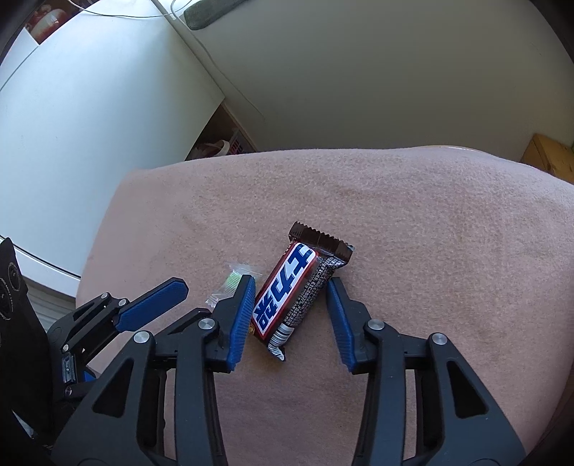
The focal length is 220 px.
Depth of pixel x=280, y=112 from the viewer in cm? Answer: 57.9 cm
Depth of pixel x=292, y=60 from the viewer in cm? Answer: 40.8 cm
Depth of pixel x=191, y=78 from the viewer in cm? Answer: 45.3 cm
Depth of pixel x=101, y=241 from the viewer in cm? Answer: 27.1 cm
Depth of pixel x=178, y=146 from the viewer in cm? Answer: 47.6 cm
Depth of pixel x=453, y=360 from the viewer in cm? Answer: 5.0 cm
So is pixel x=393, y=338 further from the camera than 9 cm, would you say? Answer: no
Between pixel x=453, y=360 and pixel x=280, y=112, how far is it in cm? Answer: 65.4 cm
